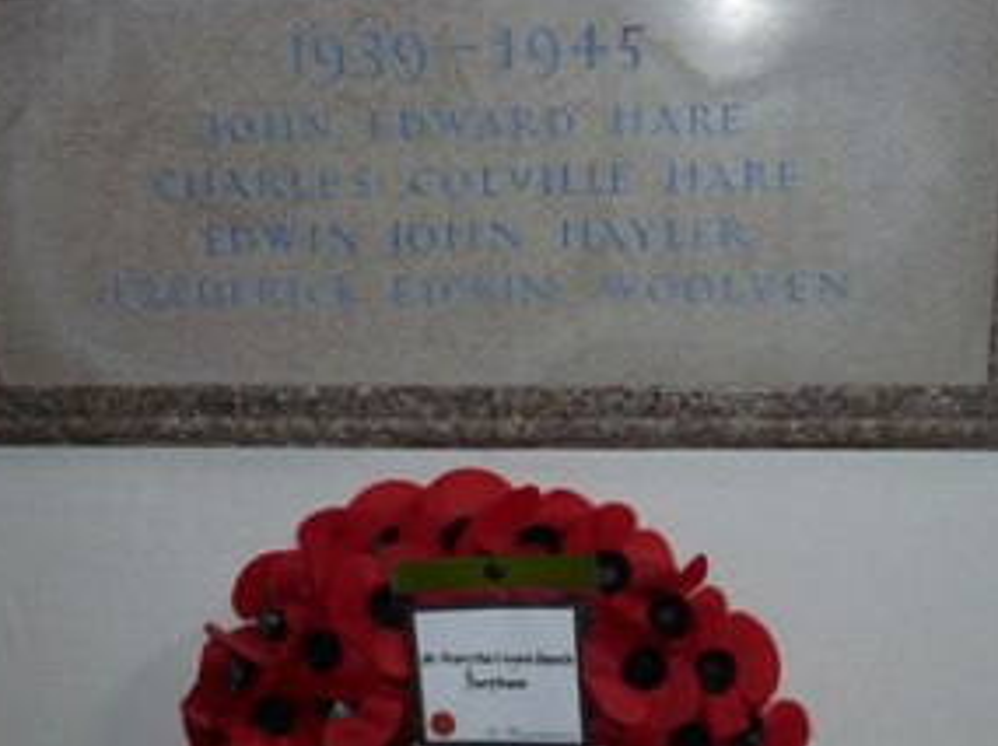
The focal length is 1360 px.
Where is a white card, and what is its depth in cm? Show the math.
Position in the image: (499, 674)
Edge pixels: (418, 663), (579, 688)
Apparent span = √((579 - 418)² + (688 - 663)²) = 163 px
Real span ≈ 10.1 cm
Distance from the camera = focal length × real span / apparent span = 1360 × 10.1 / 163 = 84.3 cm
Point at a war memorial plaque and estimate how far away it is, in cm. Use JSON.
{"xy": [502, 173], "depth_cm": 94.4}
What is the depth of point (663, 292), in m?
0.955
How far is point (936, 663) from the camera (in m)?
1.025
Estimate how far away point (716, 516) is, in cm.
100.8
